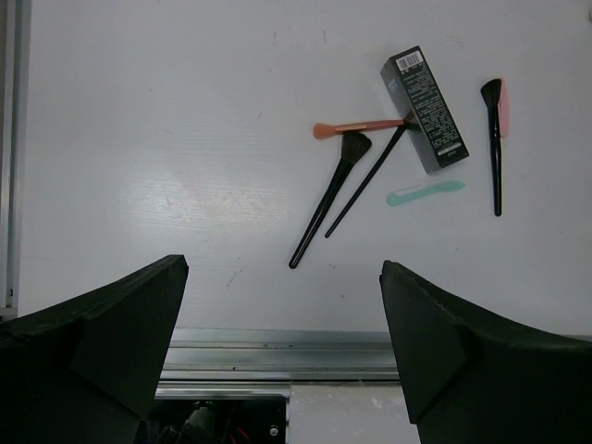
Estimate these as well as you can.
nearer to lens (the spot at (371, 68) / the spot at (208, 425)) ... the spot at (208, 425)
camera-to-spot at (419, 102) distance ... 0.430 meters
3D distance between the spot at (204, 408) and the spot at (95, 229) ... 0.257 meters
distance camera to the spot at (564, 272) ... 0.479 meters
